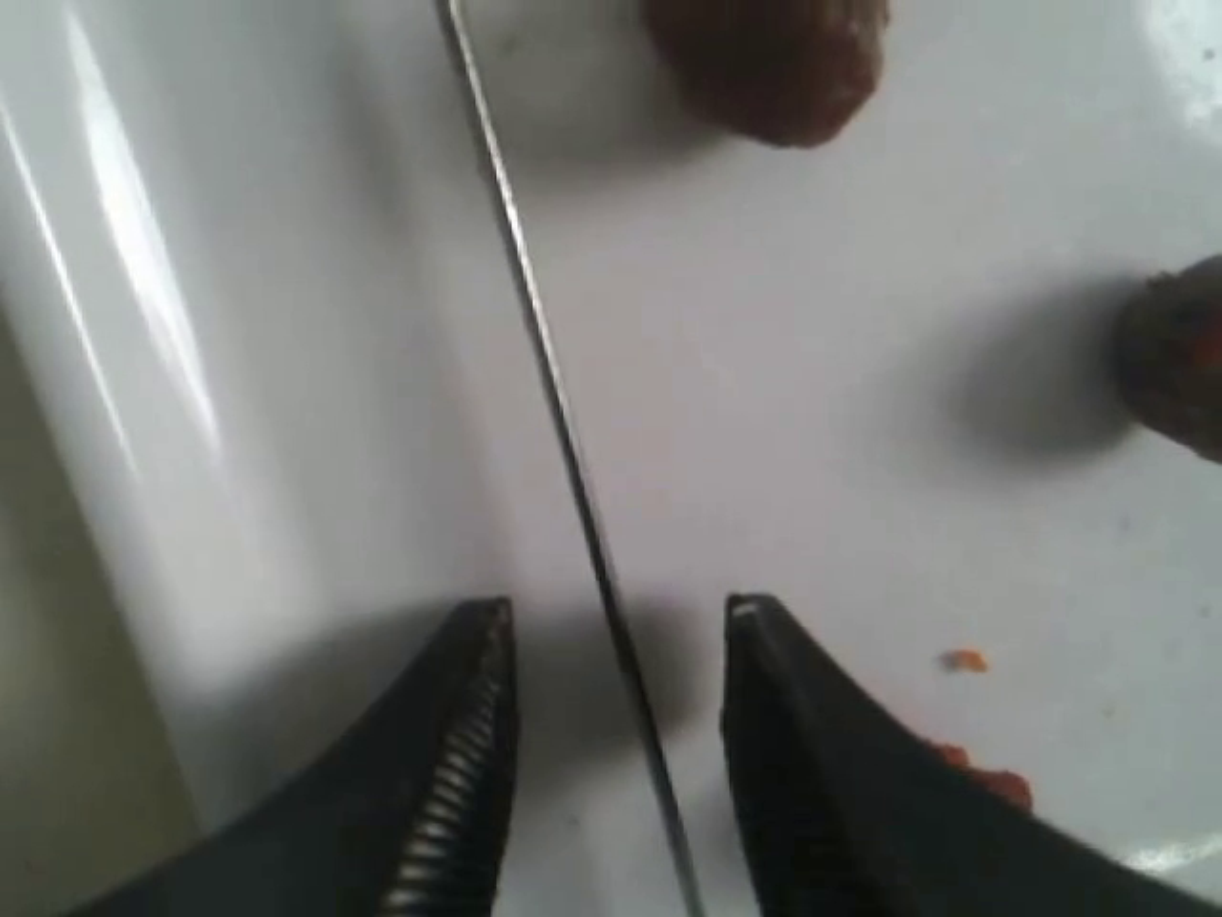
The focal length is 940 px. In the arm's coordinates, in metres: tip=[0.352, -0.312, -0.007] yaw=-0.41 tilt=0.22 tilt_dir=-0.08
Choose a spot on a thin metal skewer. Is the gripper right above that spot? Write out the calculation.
Thin metal skewer: pixel (617, 629)
Spot straight below the gripper: (613, 650)
Offset right in the picture ≈ 0.000 m
Offset up in the picture ≈ 0.003 m
Picture right, in the arm's axes = (cos(yaw), sin(yaw)) = (cos(-0.41), sin(-0.41)) = (0.917, -0.399)
Picture up, in the arm's axes = (-sin(yaw), cos(yaw)) = (0.399, 0.917)
Move = offset right × picture right + offset up × picture up = 0.000 × (0.917, -0.399) + 0.003 × (0.399, 0.917) = (0.001, 0.003) m
New position = tip + move = (0.352, -0.312) + (0.001, 0.003) = (0.353, -0.309) m
Length of the move = √(0.001² + 0.003²) = 0.003 m
Lined up (within 0.02 m)? 0.003 < 0.02, so yes
